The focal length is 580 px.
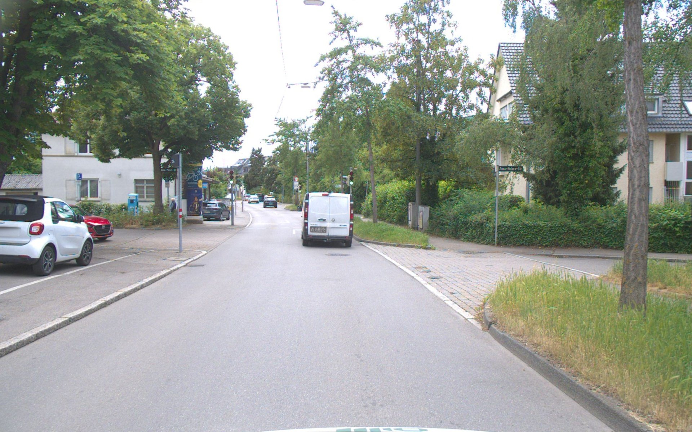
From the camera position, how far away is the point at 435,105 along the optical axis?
3312cm

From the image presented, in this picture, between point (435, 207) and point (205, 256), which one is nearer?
point (205, 256)

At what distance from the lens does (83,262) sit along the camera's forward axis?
13539 millimetres

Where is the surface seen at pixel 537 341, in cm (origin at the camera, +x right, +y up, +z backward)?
(193, -128, -605)

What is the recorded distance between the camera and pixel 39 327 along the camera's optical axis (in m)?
7.20

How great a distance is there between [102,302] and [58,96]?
58.2 ft

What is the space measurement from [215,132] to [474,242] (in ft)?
52.0

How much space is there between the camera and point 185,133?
3398cm

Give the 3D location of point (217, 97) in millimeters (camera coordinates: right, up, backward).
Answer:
(-8125, 6619, -35170)

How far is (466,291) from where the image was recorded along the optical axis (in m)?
10.6

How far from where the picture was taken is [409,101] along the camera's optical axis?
32.2m

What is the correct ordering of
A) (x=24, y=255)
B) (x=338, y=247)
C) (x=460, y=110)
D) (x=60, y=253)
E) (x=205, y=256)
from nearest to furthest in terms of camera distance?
(x=24, y=255)
(x=60, y=253)
(x=205, y=256)
(x=338, y=247)
(x=460, y=110)

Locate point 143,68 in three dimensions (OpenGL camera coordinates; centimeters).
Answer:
(-647, 426, -1810)

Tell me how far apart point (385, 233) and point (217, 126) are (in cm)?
1319

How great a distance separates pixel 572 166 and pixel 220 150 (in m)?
19.7

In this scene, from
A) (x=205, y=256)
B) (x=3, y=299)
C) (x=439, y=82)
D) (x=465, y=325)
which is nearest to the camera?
(x=465, y=325)

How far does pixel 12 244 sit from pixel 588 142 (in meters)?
17.9

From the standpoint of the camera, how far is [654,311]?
5.99m

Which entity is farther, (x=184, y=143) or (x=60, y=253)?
(x=184, y=143)

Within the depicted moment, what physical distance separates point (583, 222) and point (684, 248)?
331 centimetres

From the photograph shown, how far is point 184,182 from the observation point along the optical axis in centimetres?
3609

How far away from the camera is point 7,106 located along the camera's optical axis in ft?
58.5

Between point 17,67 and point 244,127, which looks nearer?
point 17,67
